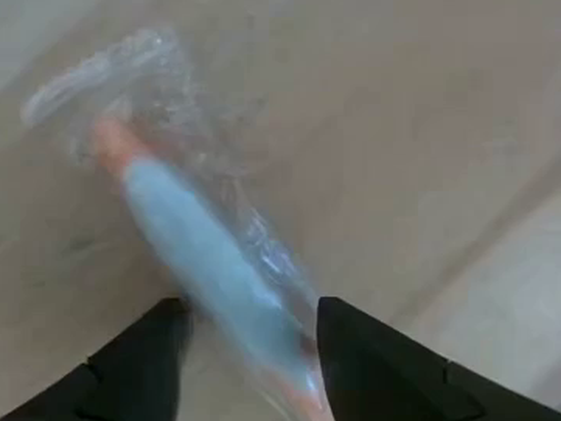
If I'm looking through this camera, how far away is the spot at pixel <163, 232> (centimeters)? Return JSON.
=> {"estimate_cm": 10.1}
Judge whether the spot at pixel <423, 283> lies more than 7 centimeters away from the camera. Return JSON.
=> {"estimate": true}
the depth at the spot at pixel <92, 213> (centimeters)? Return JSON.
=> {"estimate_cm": 9.6}
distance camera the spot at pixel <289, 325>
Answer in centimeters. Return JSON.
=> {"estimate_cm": 11.4}
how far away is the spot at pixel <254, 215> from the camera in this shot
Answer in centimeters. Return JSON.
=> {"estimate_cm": 10.8}
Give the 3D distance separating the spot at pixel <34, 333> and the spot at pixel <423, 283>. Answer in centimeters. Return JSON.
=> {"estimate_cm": 8.9}
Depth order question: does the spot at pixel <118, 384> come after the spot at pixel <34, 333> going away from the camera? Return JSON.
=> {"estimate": false}
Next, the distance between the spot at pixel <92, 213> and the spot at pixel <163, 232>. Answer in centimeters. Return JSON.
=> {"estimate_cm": 1.5}
